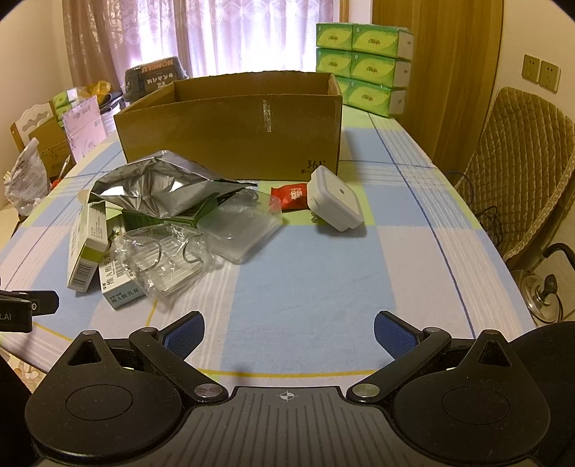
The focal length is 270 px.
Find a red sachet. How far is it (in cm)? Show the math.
Location: (293, 195)
Endpoints: (288, 184), (291, 211)
Apparent span = √((291 - 288)² + (211 - 184)²) = 27 px
Actual span ≈ 3.4 cm
Distance = focal length · actual span / apparent span = 270 · 3.4 / 27 = 34.0 cm
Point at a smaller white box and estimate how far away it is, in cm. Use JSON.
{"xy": [120, 283], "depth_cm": 20.6}
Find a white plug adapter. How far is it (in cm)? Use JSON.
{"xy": [332, 199], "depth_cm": 25.6}
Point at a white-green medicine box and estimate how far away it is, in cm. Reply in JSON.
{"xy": [88, 237], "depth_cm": 20.2}
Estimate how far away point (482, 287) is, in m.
0.224
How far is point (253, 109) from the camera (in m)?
0.294
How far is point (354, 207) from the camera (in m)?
0.275
